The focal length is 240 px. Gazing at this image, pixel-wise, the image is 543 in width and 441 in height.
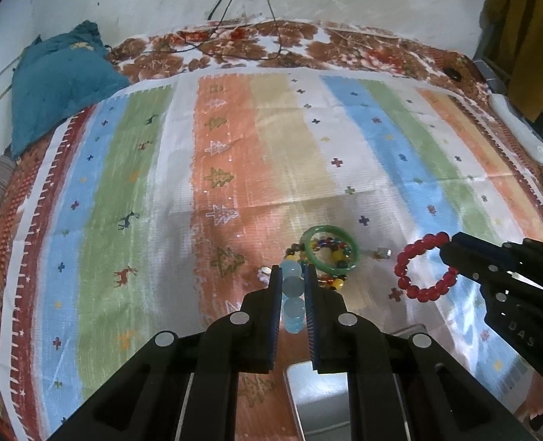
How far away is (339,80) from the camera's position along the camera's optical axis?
552 mm

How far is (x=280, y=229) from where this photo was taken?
31.2cm

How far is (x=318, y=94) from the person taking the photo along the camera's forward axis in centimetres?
49.7

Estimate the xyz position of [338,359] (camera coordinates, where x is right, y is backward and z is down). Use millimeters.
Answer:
(19, -61, 41)

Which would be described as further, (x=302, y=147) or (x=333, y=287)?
(x=302, y=147)

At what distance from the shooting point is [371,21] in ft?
2.22

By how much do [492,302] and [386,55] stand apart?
924 mm

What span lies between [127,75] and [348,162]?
65.3 cm

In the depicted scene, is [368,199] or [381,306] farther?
[368,199]

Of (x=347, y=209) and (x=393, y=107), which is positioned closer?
(x=347, y=209)

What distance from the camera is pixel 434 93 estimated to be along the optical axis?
608 millimetres

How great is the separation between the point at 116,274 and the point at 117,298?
0.03 meters

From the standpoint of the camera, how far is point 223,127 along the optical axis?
41.2 cm

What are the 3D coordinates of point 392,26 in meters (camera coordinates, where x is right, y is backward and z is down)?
(0.498, -0.685, -0.838)

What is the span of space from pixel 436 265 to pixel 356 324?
0.30m

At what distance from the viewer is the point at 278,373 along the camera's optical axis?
21.7 cm

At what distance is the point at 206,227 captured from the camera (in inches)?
11.99

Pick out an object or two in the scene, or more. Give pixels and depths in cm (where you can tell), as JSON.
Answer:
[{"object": "metal tin", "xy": [320, 400], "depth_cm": 19.7}, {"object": "green bangle", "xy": [330, 247]}, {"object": "light blue bead bracelet", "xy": [291, 301]}, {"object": "teal cushion", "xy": [60, 77]}]
